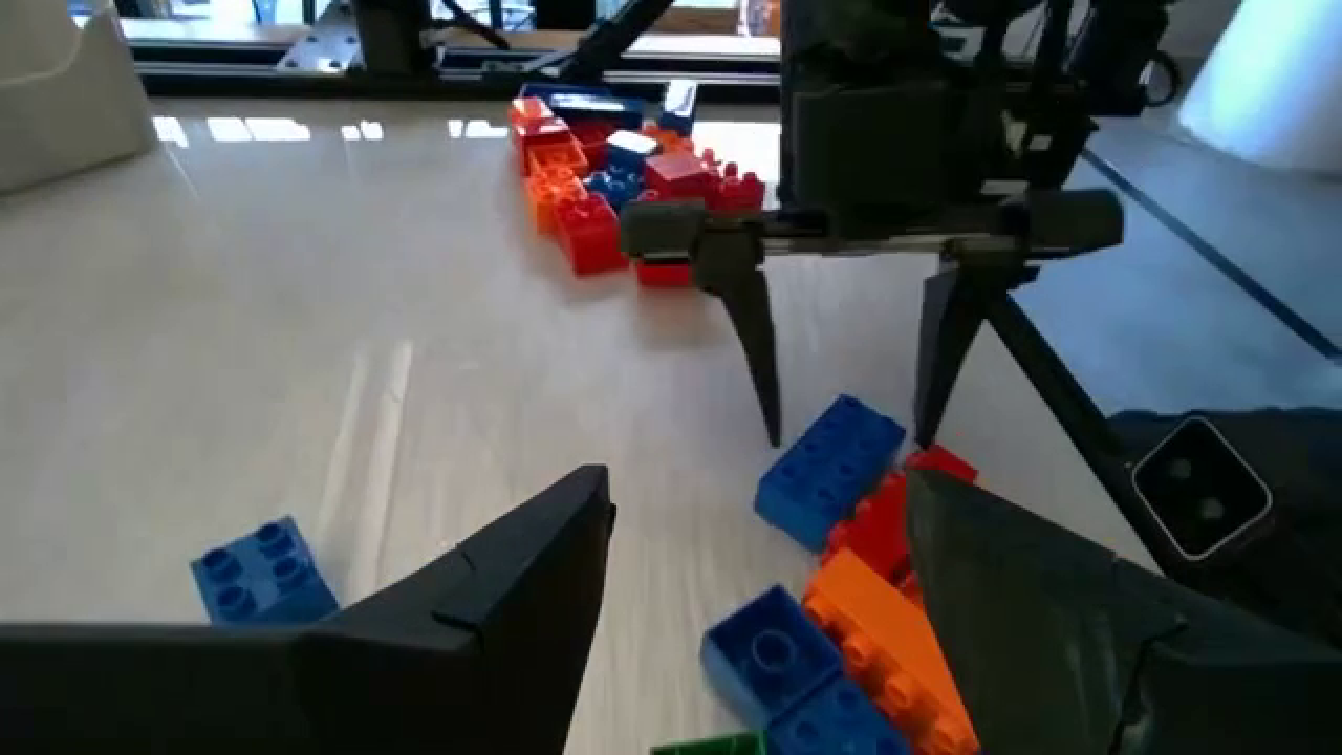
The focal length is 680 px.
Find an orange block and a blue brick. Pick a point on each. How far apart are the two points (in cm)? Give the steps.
Orange block: pixel (552, 185), depth ~ 39.7 cm
Blue brick: pixel (258, 579), depth ~ 21.3 cm
Offset across the image ~ 18.8 cm
Depth offset = 39.7 - 21.3 = 18.4 cm
Total distance = sqrt(offset across the image**2 + depth offset**2) = sqrt(18.8**2 + 18.4**2) = 26.3 cm
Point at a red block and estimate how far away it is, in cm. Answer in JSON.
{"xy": [590, 223], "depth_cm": 37.2}
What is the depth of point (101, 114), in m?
0.407
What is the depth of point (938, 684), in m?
0.195
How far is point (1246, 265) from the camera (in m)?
1.901
